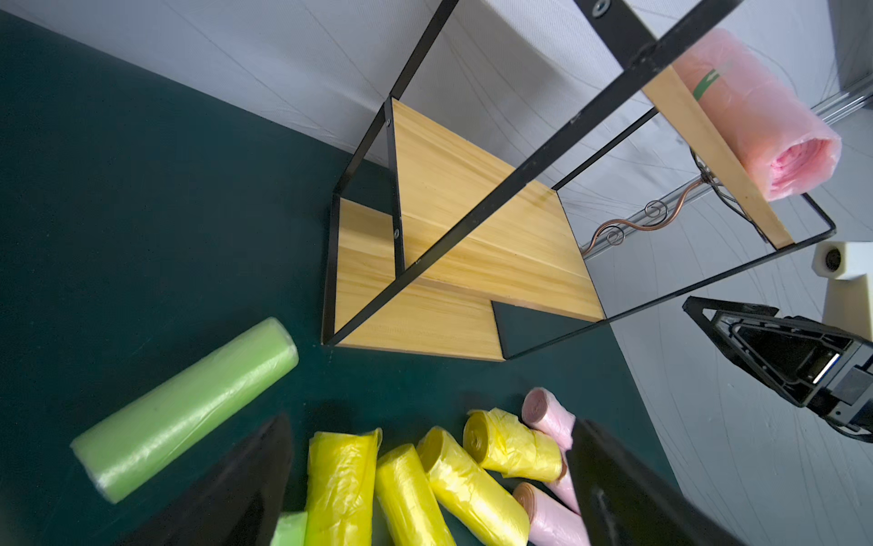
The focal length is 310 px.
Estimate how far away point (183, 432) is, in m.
0.22
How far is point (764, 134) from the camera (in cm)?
21.1
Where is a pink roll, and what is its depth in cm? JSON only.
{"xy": [786, 149], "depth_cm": 20.1}
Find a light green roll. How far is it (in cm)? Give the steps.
Position in the image: (134, 442)
Edges: (171, 378), (207, 433)
Span in pixels = sqrt((207 - 171)^2 + (433 - 378)^2) = 66 px
Actual span: about 4.6 cm
Distance from the camera = focal length * actual span / span in pixels = 310 * 4.6 / 66 = 21.6 cm
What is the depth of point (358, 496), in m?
0.25
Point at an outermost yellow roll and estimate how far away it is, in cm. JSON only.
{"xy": [468, 492], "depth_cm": 30.7}
